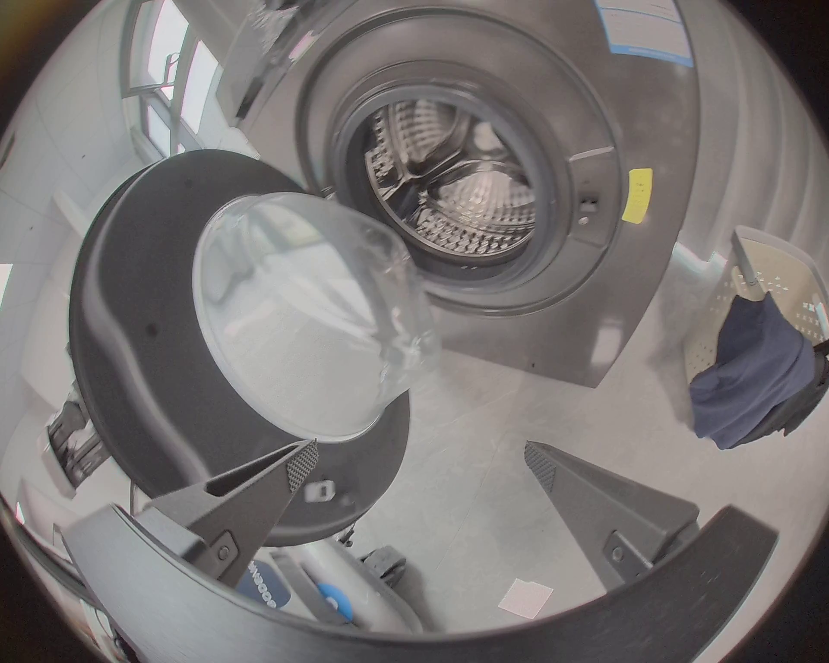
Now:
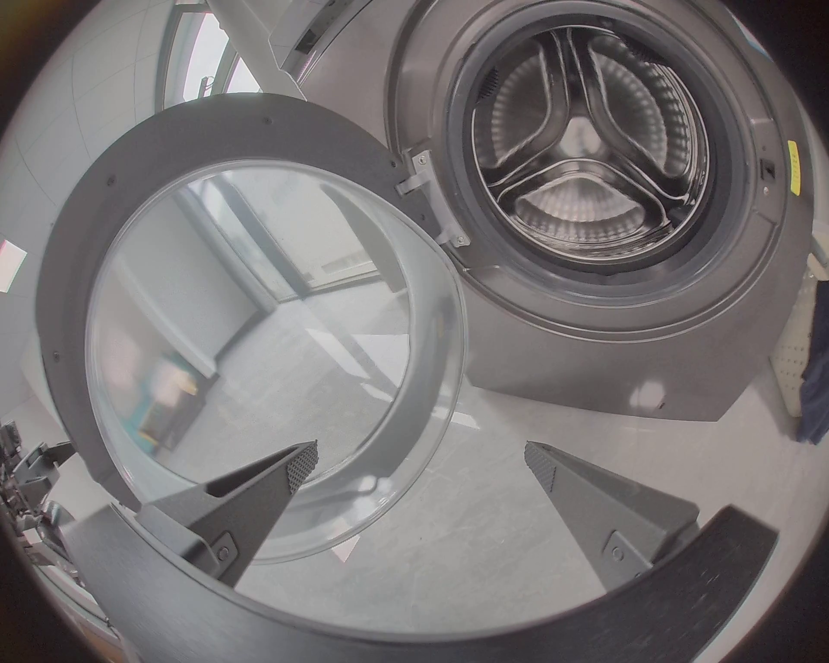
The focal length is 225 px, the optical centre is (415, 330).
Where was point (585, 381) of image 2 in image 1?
[472, 339]
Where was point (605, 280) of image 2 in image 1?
[462, 274]
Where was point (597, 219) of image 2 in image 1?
[506, 207]
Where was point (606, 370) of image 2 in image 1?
[482, 333]
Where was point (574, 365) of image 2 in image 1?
[460, 327]
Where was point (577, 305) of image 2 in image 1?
[445, 289]
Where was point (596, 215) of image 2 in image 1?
[505, 204]
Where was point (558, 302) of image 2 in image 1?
[433, 286]
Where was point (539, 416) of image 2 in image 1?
[452, 360]
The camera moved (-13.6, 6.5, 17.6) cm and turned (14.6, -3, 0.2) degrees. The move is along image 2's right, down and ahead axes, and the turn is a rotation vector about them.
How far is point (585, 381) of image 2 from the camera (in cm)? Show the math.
Match in image 1: (472, 339)
Lens distortion: too large to triangulate
Estimated depth ≈ 34.3 cm
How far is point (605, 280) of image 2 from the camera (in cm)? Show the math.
Match in image 1: (462, 274)
Lens distortion: too large to triangulate
Estimated depth ≈ 23.2 cm
